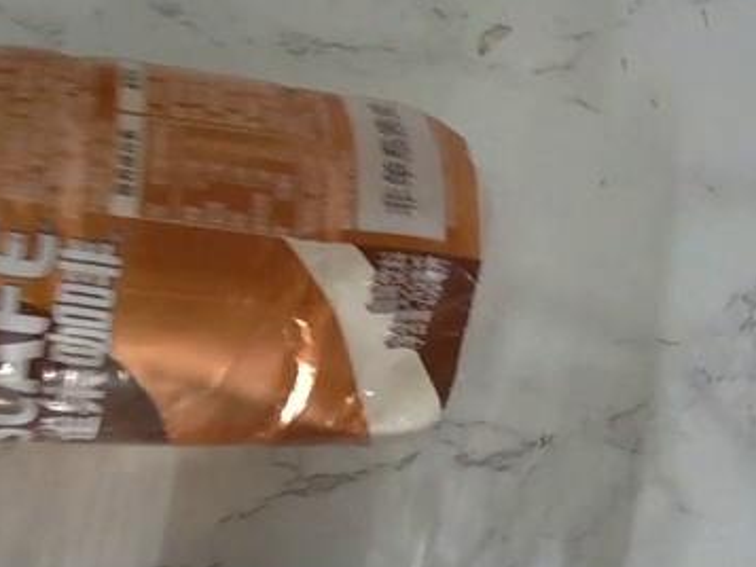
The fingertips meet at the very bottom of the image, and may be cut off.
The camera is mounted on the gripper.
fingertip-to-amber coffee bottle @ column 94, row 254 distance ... 4.9 cm
